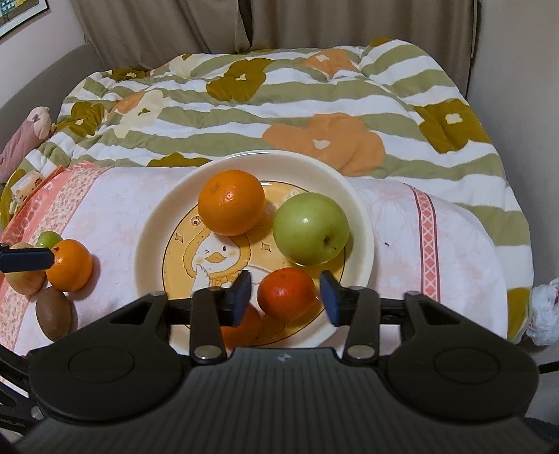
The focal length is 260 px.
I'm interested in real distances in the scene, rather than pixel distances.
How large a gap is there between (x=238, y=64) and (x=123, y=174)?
0.735 m

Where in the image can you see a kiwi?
(54,313)

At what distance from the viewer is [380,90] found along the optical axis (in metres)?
0.610

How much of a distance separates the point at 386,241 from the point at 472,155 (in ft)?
1.356

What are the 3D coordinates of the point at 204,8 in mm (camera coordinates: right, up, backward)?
(-344, 911, -826)

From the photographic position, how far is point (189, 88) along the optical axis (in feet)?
2.818

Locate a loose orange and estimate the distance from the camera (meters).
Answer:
[70, 265], 0.196 meters

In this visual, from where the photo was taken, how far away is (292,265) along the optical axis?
0.206m

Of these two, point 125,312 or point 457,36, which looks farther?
point 457,36

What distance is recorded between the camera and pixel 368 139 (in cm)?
53.8

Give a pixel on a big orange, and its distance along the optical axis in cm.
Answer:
(231,203), 20.1 cm

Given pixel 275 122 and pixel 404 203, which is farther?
pixel 275 122

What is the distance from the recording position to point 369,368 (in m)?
0.051

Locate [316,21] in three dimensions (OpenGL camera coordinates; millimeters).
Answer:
(145, 871, -917)

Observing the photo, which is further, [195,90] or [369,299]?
[195,90]

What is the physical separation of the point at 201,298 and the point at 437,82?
2.834 feet

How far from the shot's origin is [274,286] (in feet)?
0.532

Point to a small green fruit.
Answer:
[49,239]

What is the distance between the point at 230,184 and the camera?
0.205 m

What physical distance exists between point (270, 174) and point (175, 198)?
9.7 centimetres

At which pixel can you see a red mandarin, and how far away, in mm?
[287, 293], 158 mm

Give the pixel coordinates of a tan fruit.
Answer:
(24, 276)

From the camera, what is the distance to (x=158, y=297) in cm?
8.8
